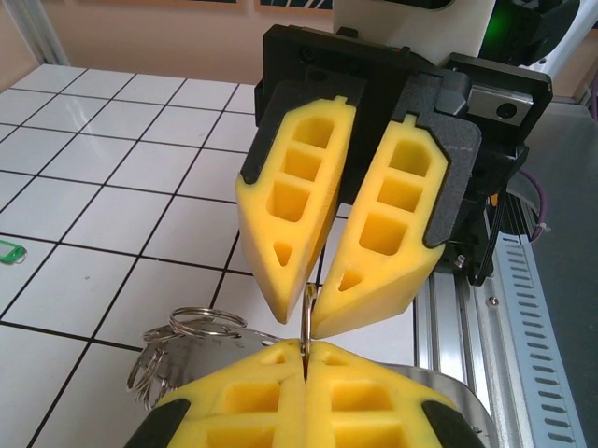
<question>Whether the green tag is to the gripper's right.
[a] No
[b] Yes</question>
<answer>a</answer>
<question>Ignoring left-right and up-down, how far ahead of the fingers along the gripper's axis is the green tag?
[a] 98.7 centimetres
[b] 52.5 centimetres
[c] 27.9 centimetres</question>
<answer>c</answer>
